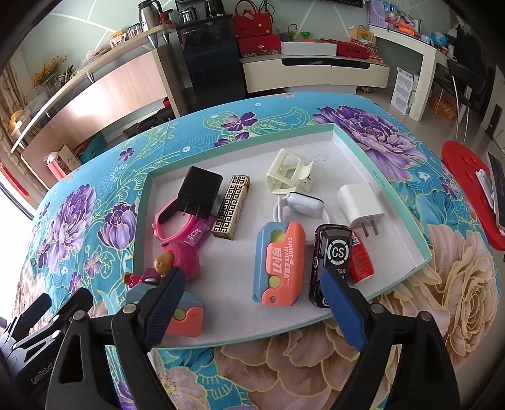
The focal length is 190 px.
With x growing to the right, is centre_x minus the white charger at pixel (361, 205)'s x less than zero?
yes
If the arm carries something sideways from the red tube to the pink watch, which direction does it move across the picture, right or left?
left
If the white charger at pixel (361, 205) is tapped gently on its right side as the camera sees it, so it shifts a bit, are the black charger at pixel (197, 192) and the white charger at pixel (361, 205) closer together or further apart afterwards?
closer together
